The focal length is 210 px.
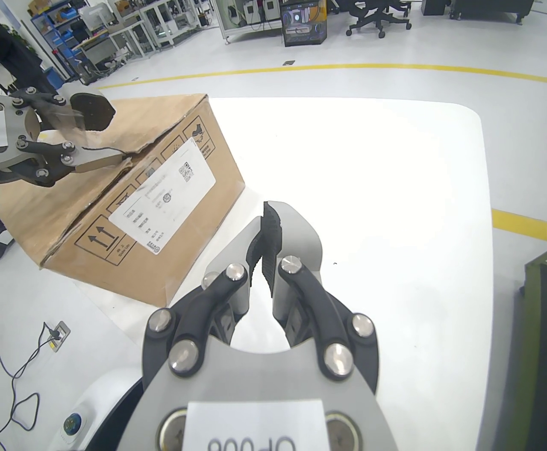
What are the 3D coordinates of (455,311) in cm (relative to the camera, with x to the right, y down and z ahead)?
(19.7, 9.8, 19.9)

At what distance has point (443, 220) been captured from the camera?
254 mm

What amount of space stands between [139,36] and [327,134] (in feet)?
17.488

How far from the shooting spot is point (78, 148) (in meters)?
0.190

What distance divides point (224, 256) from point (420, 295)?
0.766 ft

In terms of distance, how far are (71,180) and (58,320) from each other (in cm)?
132.8

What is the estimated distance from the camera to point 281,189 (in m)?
0.352

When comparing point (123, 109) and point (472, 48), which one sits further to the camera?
point (472, 48)

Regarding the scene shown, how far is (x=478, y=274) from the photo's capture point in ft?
0.690

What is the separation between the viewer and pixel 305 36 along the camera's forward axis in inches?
87.90

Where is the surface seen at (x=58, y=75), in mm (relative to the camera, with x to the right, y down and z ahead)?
(-4616, -3149, 4105)

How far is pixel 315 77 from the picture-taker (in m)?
1.819

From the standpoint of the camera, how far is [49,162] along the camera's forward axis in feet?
0.567

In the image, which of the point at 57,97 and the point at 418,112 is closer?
the point at 57,97

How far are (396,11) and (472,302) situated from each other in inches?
143.27

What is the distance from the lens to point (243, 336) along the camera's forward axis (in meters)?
0.240

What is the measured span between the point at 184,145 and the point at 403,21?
125.01 inches

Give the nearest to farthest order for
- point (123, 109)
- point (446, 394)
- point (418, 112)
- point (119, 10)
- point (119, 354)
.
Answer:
point (446, 394), point (123, 109), point (418, 112), point (119, 354), point (119, 10)

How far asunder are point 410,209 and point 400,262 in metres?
0.081

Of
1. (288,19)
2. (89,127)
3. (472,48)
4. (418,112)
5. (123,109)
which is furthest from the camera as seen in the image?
(288,19)

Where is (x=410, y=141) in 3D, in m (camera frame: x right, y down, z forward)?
(0.248, -0.132, 0.342)

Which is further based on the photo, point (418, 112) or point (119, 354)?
point (119, 354)

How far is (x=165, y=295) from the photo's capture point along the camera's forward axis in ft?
0.876
